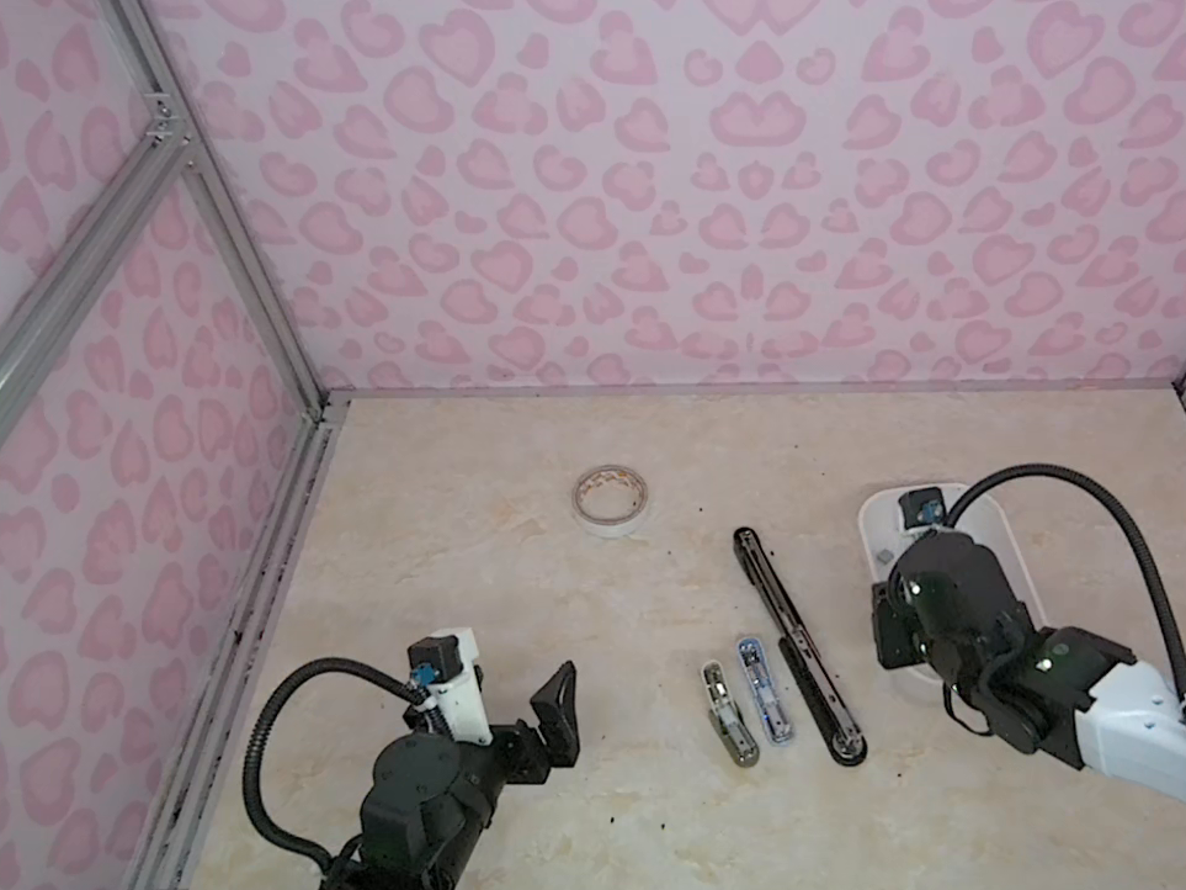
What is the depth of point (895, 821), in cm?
87.5
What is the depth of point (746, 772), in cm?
90.5
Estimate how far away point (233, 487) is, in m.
1.10
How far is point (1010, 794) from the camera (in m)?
0.89
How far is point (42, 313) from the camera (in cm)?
74.7
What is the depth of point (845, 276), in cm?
113.9
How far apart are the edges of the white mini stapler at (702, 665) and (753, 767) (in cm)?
11.3
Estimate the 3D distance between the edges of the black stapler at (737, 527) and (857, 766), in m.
0.29
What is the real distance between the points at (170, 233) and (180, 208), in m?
0.03
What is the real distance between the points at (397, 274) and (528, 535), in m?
0.36
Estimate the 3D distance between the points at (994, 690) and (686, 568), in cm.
48.6
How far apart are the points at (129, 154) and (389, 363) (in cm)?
40.1
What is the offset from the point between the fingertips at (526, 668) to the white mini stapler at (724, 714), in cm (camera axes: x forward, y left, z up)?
9.6, -17.9, -6.6
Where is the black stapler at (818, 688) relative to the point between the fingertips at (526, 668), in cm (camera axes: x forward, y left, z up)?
11.3, -27.5, -4.4
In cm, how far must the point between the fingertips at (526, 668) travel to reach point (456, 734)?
10.3
